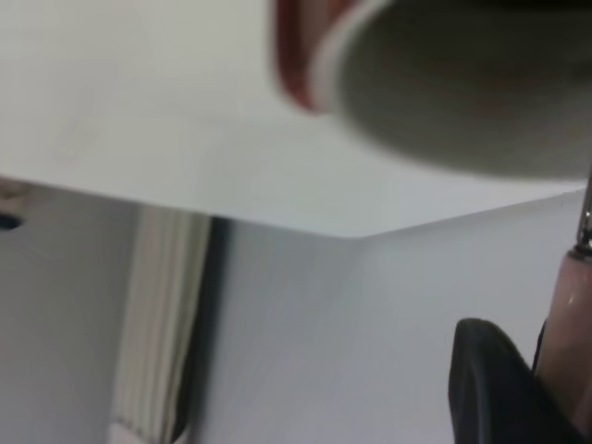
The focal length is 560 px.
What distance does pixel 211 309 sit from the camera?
101.2 centimetres

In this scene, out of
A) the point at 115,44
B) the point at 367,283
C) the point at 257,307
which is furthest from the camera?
the point at 257,307

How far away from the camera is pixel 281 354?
0.828 metres

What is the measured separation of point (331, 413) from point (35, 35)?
1.892ft

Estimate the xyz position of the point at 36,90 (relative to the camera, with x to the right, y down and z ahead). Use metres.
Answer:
(-0.153, -0.080, 0.329)

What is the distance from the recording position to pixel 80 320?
109.9 centimetres

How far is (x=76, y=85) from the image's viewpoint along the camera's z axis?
322mm

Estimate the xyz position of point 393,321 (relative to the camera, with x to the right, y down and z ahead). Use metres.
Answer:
(0.106, 0.108, 0.660)

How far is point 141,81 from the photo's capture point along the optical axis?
0.317 meters

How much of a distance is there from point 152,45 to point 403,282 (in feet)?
1.462

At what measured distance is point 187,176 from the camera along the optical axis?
0.463m

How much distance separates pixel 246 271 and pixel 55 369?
44.0cm

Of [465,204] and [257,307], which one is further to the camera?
[257,307]

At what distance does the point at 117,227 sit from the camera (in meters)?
1.132

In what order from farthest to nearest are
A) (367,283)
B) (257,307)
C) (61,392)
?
(61,392), (257,307), (367,283)

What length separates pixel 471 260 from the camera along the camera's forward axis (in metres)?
0.586

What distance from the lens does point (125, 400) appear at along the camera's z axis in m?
1.018

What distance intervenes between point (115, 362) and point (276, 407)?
454 millimetres

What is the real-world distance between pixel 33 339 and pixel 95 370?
13.1 cm

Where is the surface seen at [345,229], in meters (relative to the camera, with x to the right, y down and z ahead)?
(0.048, 0.001, 0.633)

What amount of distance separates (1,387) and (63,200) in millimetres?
355

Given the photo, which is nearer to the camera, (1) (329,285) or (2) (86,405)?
(1) (329,285)
